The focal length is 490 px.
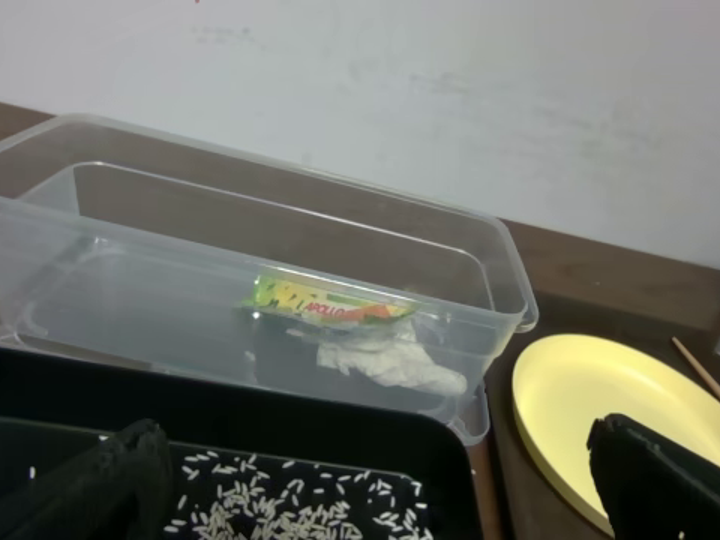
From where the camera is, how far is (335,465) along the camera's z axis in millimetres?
271

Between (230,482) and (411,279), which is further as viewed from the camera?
(411,279)

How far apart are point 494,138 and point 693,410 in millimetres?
345

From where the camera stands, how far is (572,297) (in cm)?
48.9

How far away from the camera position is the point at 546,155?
22.49 inches

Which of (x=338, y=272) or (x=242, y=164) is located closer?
(x=242, y=164)

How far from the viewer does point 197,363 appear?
295 mm

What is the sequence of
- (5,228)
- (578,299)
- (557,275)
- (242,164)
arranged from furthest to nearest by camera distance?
(557,275) → (578,299) → (242,164) → (5,228)

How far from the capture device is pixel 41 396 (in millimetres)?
249

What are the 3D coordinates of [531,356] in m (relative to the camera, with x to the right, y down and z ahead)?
(0.130, 0.065, 0.364)

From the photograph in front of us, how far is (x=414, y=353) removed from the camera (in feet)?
0.92

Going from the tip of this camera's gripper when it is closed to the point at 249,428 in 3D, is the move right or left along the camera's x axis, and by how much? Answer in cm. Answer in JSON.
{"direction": "left", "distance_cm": 6.1}

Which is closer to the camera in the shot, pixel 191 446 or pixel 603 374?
pixel 191 446

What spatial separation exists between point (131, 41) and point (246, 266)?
419 mm

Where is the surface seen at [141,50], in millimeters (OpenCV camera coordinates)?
(-237, -239, 534)

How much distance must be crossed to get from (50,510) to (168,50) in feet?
1.85

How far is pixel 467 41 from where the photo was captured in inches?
20.17

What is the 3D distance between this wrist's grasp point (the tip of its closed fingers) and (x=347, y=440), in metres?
0.18

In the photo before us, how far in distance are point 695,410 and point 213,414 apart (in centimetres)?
35.4

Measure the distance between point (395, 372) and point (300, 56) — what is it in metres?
0.39

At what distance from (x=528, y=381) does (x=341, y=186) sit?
0.20 meters

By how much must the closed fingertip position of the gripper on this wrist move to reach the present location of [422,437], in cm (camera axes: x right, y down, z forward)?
(3.1, 5.7, 16.9)

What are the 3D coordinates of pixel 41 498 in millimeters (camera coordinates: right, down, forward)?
(-43, 31, 66)

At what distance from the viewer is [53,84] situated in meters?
0.56

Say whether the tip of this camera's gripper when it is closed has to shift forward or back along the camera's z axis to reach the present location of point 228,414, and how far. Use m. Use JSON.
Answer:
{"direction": "forward", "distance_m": 0.162}

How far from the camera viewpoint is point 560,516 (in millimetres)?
274

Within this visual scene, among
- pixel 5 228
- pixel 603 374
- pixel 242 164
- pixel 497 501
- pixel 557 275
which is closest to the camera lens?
pixel 5 228
